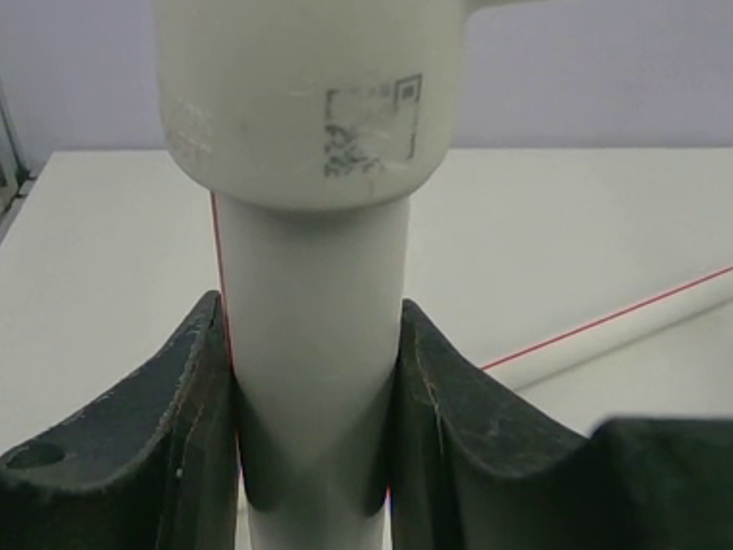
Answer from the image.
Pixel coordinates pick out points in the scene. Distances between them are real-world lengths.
Prompt: Length of the straight line joining pixel [166, 254] and pixel [89, 291]?
Response: 0.068 m.

Prompt: What distance is there between pixel [335, 343] and pixel [420, 179]?
Response: 0.028 m.

Prompt: I want to know how far pixel [605, 275] is from pixel [682, 49].
Response: 0.243 m.

